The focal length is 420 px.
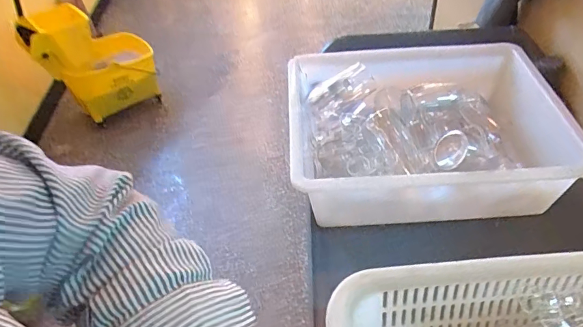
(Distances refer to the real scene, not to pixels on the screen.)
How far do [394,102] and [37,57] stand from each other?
2.29 m

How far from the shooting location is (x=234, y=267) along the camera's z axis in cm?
159.8

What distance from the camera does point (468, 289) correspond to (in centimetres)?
43.8

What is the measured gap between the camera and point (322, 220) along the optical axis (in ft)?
1.98

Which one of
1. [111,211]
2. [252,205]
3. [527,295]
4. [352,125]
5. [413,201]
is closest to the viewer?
[111,211]

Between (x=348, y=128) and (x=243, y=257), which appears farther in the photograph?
(x=243, y=257)

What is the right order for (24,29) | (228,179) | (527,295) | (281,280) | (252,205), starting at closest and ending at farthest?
(527,295) < (281,280) < (252,205) < (228,179) < (24,29)

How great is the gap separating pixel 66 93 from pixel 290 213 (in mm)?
1630

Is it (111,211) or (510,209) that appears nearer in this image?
(111,211)

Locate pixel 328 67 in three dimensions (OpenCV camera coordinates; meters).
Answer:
(0.070, -0.180, 0.772)

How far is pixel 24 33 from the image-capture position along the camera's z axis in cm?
247.1

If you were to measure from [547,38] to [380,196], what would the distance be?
0.59 m

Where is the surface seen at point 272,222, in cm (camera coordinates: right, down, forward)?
(-7.4, 23.8, 172.7)

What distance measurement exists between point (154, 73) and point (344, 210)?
2.08 meters

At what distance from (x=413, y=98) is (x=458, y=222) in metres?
0.21

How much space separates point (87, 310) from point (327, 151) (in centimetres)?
42.2

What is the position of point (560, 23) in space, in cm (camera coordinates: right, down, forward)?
(54.0, -28.1, 79.4)

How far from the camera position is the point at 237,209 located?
182.8 centimetres

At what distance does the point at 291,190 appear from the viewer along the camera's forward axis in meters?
1.80

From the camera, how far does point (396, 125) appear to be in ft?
2.03

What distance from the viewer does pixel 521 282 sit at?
43.4 cm

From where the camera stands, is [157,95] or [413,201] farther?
[157,95]

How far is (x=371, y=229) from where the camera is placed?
0.62 metres
